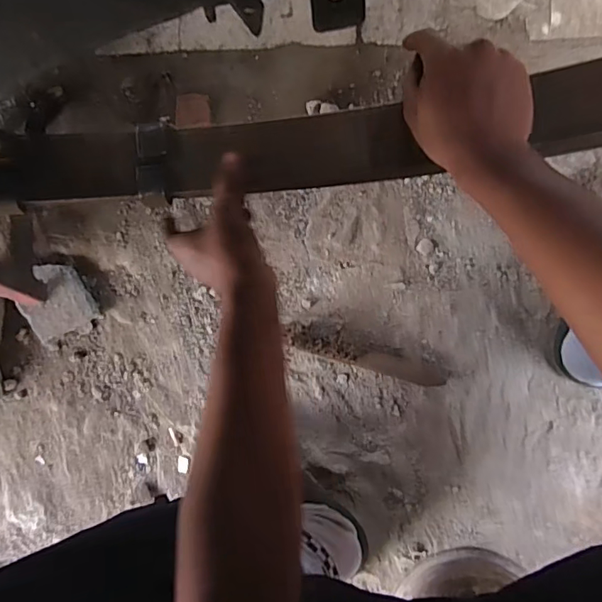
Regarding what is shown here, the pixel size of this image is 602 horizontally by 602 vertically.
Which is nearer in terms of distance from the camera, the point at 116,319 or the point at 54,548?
the point at 54,548

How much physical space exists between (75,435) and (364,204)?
57.1 cm

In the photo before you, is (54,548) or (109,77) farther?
(109,77)

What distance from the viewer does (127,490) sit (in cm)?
77.4

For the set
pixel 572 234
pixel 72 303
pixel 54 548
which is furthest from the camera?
pixel 72 303

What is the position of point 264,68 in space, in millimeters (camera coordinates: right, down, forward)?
(-54, -341, 736)

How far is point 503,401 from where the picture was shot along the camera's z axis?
0.685m

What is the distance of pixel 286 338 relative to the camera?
0.694 meters

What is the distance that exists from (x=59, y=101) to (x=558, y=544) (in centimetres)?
96.0

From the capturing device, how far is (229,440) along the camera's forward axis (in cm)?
37.5

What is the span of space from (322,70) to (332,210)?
20.8 centimetres

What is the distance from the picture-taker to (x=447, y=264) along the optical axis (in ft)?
2.261

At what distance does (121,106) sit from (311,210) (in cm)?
33.5

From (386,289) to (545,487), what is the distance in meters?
0.339

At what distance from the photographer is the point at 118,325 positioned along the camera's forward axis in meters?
0.781

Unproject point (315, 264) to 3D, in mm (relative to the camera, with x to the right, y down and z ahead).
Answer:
(20, -53, 719)

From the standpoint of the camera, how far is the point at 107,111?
764mm

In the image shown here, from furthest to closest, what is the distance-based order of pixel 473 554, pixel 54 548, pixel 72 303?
pixel 72 303 → pixel 473 554 → pixel 54 548

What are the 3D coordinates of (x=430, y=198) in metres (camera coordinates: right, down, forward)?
(0.179, -0.142, 0.696)

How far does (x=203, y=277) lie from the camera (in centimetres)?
46.7

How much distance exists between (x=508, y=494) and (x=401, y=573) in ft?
0.601

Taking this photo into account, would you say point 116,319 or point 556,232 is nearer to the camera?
point 556,232

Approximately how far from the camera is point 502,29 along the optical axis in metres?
0.688
